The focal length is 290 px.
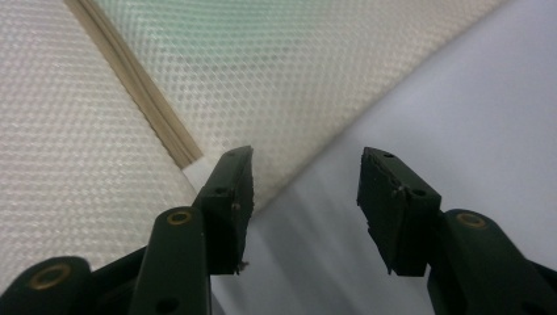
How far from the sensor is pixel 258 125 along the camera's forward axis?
133mm

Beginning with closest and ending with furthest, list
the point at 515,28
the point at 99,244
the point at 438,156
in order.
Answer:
the point at 99,244
the point at 438,156
the point at 515,28

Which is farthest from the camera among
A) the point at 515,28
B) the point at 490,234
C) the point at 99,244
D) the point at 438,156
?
the point at 515,28

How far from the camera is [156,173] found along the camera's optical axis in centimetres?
12.8

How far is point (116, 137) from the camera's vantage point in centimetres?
13.3

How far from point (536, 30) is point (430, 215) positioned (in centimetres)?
16.7

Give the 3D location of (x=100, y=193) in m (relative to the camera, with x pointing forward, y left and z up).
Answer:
(0.125, 0.078, -0.016)

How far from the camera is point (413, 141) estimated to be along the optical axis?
0.455 ft

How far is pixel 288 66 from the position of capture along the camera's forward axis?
0.472 feet

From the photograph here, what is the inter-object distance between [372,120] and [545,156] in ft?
0.285

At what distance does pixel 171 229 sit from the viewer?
0.065 metres

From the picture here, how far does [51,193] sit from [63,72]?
61mm

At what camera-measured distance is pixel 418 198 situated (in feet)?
0.228

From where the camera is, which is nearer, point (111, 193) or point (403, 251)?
point (403, 251)

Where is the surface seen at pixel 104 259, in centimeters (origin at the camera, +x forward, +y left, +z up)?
(10.6, 6.5, -3.8)

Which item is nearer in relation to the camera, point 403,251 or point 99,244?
point 403,251

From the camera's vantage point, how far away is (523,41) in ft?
0.522

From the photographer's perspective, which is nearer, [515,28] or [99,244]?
[99,244]

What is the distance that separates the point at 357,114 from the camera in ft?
0.452

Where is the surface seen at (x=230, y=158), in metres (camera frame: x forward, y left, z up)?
(0.092, 0.015, 0.000)

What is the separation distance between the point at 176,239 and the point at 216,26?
12.4 centimetres

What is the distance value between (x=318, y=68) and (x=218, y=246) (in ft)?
0.339

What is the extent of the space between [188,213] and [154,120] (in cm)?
8.1
